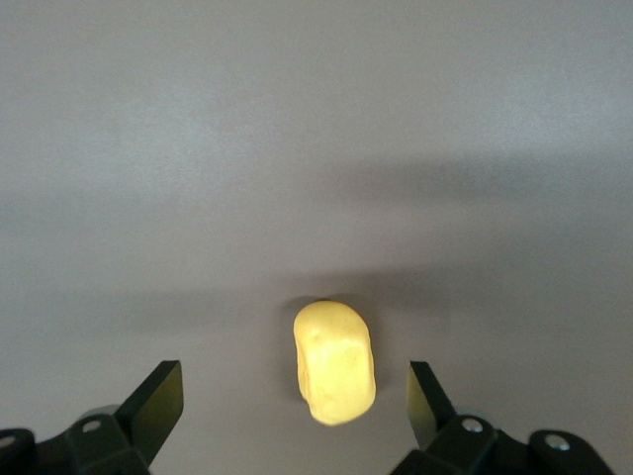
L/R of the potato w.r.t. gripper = right
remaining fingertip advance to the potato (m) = 0.064
